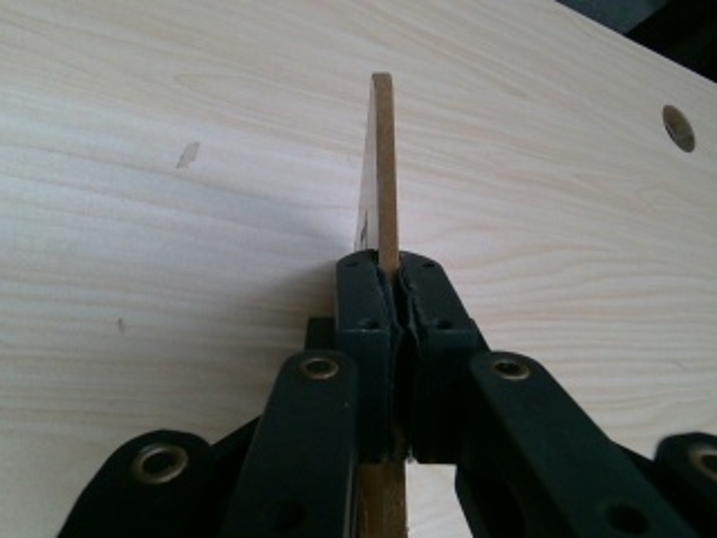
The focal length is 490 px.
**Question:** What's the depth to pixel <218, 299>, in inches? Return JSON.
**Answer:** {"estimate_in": 8.1}

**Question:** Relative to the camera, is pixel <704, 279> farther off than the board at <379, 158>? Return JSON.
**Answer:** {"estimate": true}

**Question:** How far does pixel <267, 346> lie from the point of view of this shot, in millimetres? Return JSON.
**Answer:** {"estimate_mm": 210}

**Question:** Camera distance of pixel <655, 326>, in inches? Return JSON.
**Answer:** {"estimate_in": 14.0}

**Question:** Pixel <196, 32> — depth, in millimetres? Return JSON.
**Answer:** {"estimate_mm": 238}

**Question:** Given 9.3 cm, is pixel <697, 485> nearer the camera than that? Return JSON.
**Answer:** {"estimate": true}

